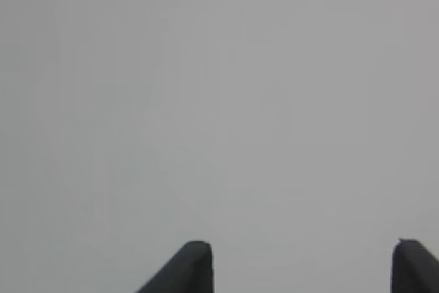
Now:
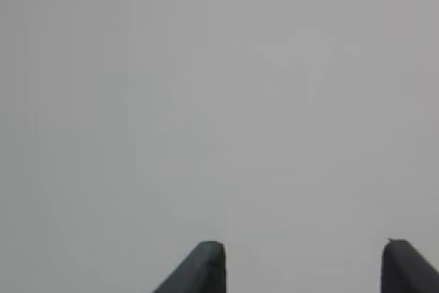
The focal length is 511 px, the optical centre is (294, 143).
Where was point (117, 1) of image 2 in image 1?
out of view
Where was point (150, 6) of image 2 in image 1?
out of view
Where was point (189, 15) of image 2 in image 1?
out of view
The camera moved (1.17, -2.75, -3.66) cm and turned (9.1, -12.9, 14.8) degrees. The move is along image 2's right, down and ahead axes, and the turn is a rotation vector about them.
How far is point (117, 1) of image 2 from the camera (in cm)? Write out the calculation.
Same point in image 1: out of view, so can't triangulate
Estimated depth ≈ 37.3 cm
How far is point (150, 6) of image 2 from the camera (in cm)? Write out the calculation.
Same point in image 1: out of view, so can't triangulate
Estimated depth ≈ 37.2 cm
